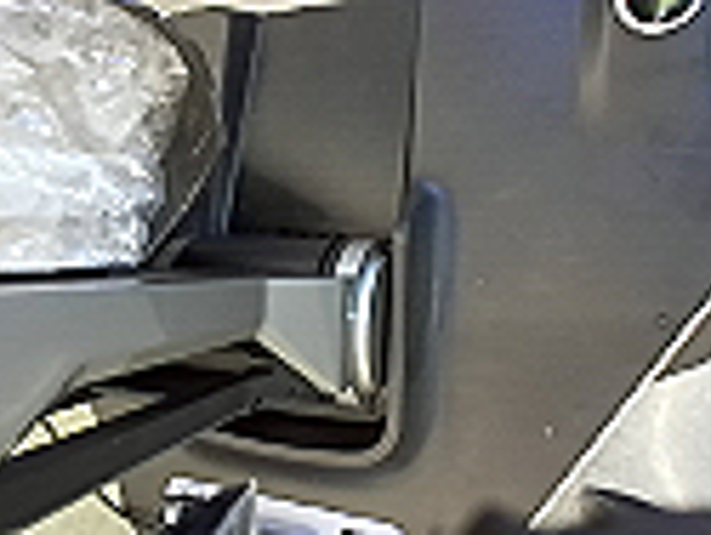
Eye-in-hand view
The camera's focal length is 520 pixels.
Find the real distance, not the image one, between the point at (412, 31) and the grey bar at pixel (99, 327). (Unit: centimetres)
39.2 cm

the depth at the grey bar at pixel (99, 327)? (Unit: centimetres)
17.2 cm

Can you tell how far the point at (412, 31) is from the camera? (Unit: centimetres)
45.8 cm

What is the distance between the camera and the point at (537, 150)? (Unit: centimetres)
38.4 cm

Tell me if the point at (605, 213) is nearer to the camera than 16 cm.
no

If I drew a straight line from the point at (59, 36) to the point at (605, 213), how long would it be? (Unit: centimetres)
34.8 cm

